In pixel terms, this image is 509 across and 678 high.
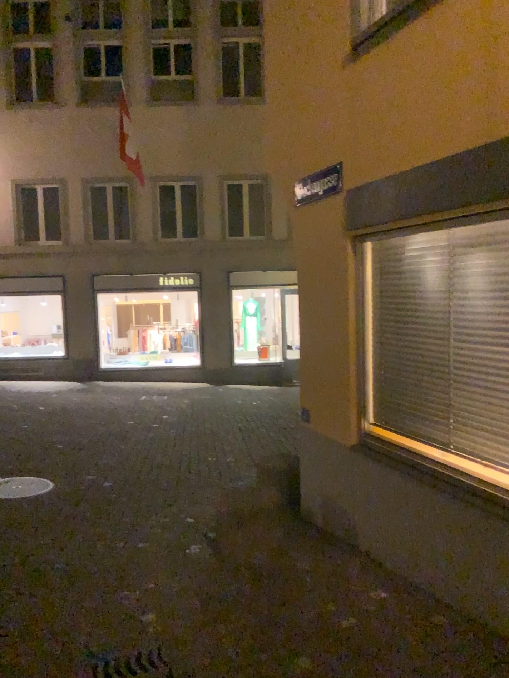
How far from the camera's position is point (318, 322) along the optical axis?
4684mm

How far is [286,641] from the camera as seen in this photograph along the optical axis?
119 inches

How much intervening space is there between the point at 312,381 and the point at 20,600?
2627 mm

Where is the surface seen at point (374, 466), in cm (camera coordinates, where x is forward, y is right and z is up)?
(392, 82, -87)

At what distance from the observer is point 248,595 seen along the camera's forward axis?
3.53 metres

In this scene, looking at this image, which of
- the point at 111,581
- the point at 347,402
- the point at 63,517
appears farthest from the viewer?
the point at 63,517

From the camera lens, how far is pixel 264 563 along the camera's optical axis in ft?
13.0

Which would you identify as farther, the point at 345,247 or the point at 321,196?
the point at 321,196

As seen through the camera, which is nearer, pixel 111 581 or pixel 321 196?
pixel 111 581

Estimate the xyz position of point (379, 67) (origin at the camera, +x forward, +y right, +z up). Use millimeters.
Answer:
(3613, 798, 1727)

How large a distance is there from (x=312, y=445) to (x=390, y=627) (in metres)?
1.86

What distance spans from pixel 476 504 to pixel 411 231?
5.21 feet

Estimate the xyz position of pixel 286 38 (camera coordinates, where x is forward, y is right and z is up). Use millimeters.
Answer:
(4940, 276, 2621)

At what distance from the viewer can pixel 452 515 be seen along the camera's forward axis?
3196 millimetres

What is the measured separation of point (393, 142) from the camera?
352 centimetres

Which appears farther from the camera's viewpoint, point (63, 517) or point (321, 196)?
point (63, 517)

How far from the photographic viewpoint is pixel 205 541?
4409 mm

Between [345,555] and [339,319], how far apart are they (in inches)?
66.3

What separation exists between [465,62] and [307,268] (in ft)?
6.90

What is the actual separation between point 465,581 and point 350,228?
7.76 feet

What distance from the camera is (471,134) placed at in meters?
2.92

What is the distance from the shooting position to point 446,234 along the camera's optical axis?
319cm

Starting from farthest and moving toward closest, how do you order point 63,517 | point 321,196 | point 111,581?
point 63,517
point 321,196
point 111,581
